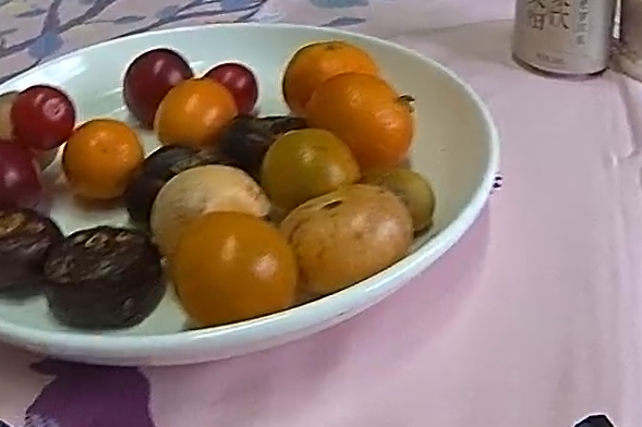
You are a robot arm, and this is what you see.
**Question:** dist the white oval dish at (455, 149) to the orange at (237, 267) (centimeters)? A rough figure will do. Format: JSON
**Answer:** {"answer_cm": 13}

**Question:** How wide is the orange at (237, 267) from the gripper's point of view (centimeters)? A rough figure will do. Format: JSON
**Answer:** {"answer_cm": 4}

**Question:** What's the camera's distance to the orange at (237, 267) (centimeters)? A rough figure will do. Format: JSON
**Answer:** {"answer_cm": 19}

